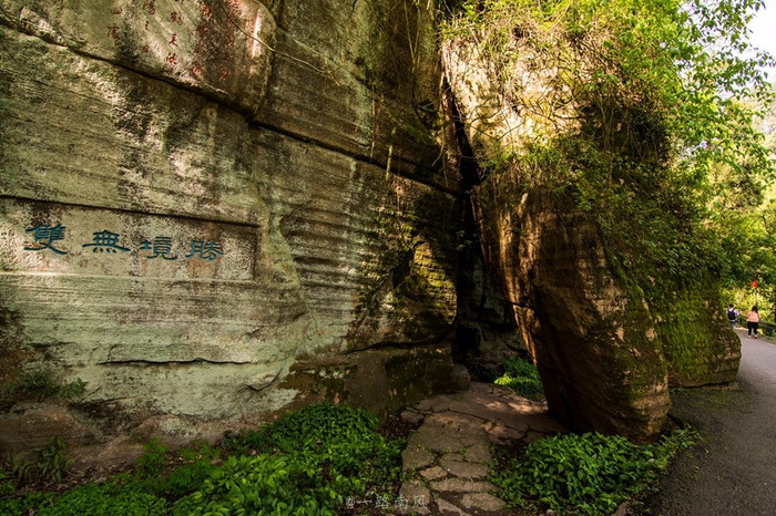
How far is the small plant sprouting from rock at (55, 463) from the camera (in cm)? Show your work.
Edge pixels: (55, 437), (55, 483)
True span ≈ 38.4 cm
Span in the image = 483 - 437 = 46 px
Focal length ≈ 390 px
Distance from the camera = focal length × true span / span in the image = 390 × 38.4 / 46 = 325.6 cm
